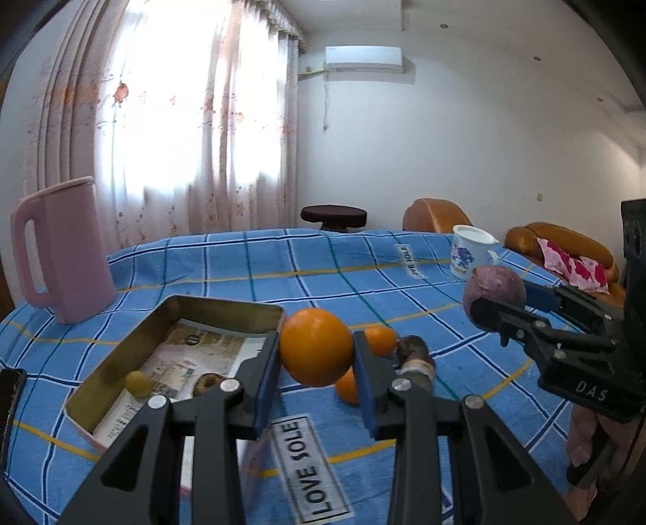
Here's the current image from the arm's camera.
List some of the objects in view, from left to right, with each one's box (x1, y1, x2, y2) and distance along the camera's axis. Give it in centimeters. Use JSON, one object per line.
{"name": "small yellow-green fruit", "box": [125, 370, 153, 399], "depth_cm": 16.1}
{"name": "dark brown stool", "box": [301, 204, 367, 233], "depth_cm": 208.9}
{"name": "brown leather sofa", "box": [403, 198, 472, 233], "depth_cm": 133.6}
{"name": "white floral mug", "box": [451, 225, 499, 280], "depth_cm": 40.8}

